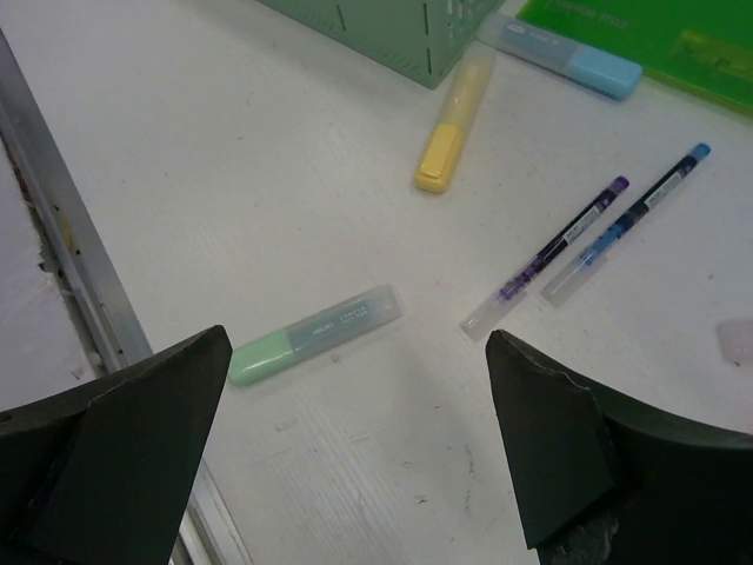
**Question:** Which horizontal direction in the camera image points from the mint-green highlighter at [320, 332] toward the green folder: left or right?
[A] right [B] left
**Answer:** A

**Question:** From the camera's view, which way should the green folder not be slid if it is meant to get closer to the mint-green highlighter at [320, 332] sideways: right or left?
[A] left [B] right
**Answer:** B

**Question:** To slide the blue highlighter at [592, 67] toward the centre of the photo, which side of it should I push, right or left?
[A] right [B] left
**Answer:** A

